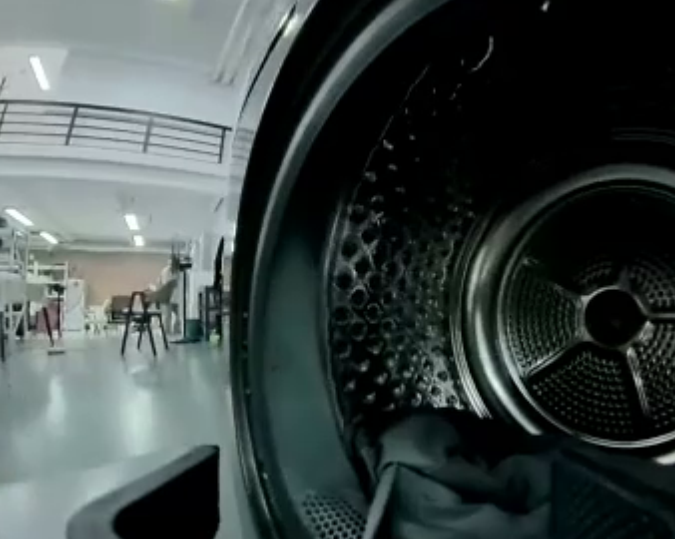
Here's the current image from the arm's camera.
deeper object, the point at <642, 300> vs the point at <194, 100>	the point at <194, 100>
the point at <132, 164> range from camera	4.32m
the point at <176, 130> rearward offset from the point at <262, 278>	4.55m
nearer to lens (the point at <194, 162> / the point at <296, 242>)	the point at <296, 242>
3D distance between the point at <176, 130> and the point at <132, 164>	0.98m
